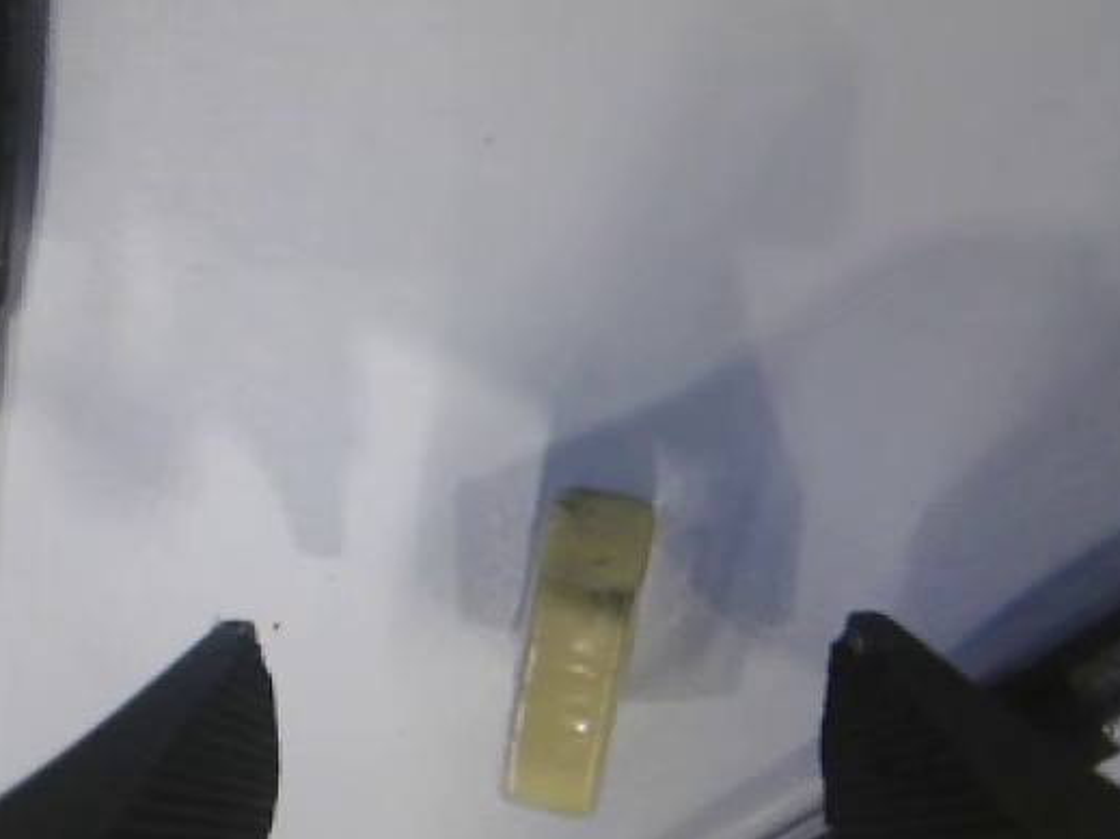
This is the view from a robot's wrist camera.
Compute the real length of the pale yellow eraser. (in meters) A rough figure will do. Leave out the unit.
0.04
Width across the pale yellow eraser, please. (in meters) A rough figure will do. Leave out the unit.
0.01
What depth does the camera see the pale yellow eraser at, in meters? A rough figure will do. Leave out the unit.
0.12
